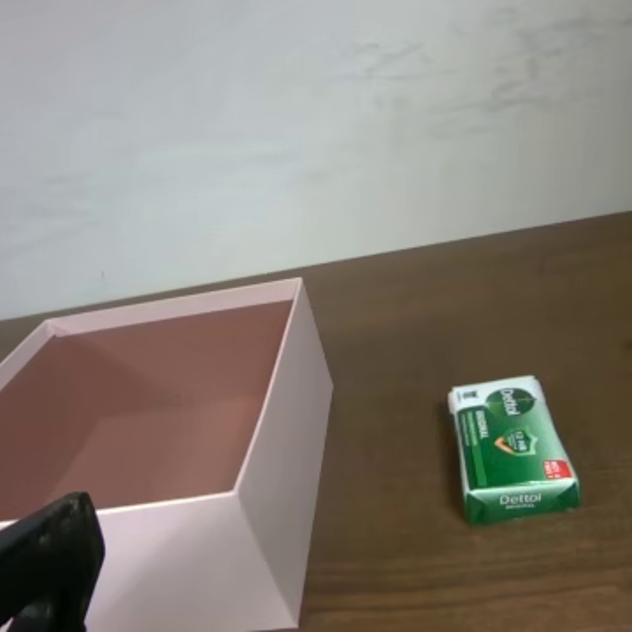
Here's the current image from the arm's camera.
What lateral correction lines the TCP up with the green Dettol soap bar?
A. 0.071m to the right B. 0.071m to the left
A
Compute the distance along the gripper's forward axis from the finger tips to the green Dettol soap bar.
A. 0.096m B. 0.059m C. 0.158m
C
